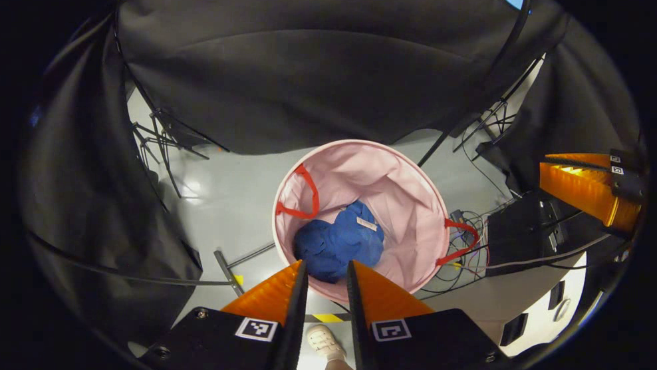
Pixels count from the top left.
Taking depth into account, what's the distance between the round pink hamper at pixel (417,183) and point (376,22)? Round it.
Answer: 44 centimeters
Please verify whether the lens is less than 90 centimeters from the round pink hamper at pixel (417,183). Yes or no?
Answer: yes
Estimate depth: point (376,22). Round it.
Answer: 35 centimeters
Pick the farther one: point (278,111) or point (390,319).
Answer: point (278,111)
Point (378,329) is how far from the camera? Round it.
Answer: 6 centimeters
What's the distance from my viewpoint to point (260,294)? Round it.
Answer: 10 centimeters
